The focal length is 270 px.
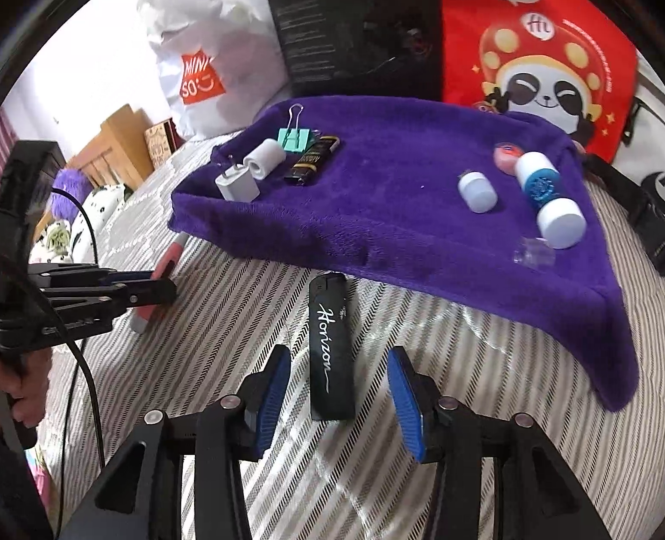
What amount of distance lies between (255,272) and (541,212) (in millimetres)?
199

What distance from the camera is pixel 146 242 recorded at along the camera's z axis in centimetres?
23.7

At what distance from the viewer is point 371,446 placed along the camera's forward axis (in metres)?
0.101

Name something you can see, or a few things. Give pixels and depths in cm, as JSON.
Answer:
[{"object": "slim black plastic lighter", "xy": [332, 349], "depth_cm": 12.5}, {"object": "striped bedspread", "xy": [213, 328], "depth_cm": 15.6}]

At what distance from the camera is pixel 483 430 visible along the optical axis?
2.44 inches

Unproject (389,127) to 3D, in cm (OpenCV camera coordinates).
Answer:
(6.0, -15.5, 25.3)

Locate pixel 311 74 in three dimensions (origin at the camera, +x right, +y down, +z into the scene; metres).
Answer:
(-0.031, -0.267, 0.288)

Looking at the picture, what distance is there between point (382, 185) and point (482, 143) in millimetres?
128

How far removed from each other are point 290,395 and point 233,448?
0.218 feet

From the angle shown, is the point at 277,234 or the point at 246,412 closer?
the point at 246,412

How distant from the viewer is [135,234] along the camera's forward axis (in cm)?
25.7

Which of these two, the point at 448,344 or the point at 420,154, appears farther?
the point at 420,154

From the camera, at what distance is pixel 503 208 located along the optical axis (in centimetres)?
16.4

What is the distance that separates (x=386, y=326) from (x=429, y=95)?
0.283m

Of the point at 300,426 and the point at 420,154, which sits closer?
the point at 300,426

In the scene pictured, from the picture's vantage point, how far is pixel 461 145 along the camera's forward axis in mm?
219

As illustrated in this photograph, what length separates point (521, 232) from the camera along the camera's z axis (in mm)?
149

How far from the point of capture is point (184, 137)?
1.259 ft
